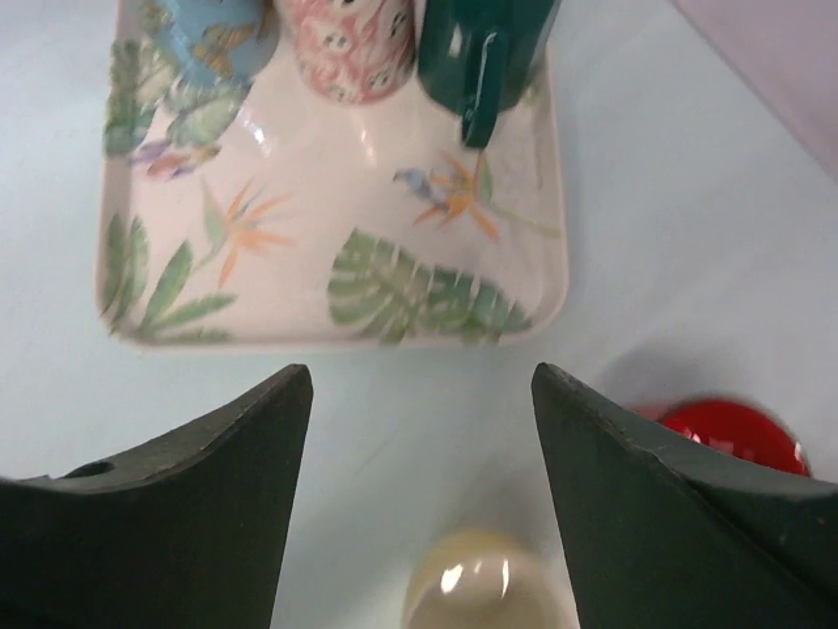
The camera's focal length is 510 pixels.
(1) From the camera's view, which side of the red mug at (733, 437) should I push, right or left, to slide it away from the dark green mug at (485, 54)?
Options: right | left
Solution: left
(2) Compared with panning left, does panning the camera right carry more or less chance of the red mug at (733, 437) blocking the middle of the view?
Options: more | less
Solution: more
(3) If you cropped rows off the bottom of the photo one at a time, which of the red mug at (733, 437) or the dark green mug at (485, 54) would disappear first?
Options: the red mug | the dark green mug
Solution: the red mug
